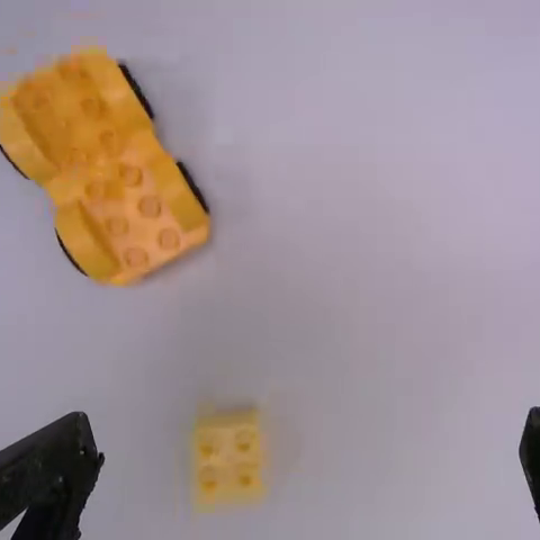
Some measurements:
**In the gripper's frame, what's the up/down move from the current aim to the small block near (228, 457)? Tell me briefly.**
Go 8.6 centimetres down.

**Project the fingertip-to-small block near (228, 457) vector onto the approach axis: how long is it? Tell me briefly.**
7.1 centimetres more.

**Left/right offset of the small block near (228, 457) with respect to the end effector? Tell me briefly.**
Around 3.6 centimetres left.

